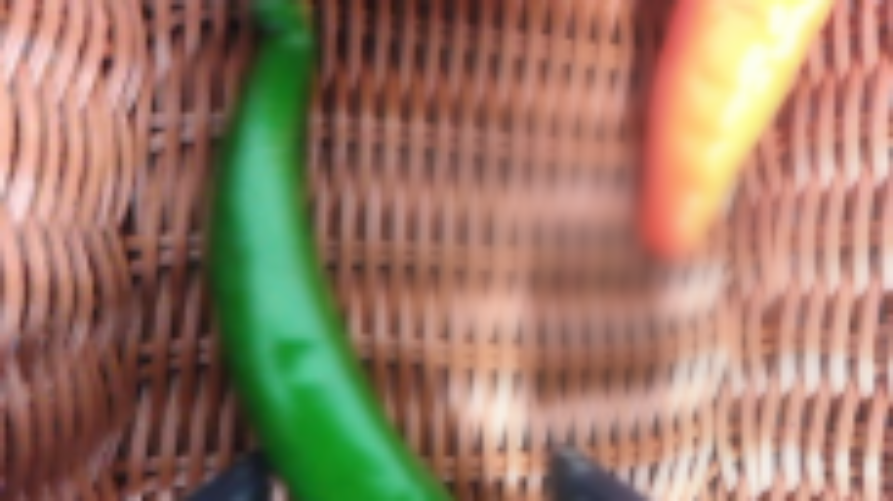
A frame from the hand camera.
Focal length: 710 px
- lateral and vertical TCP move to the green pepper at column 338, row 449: 12 mm left, 10 mm up.
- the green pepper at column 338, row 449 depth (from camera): 120 mm.
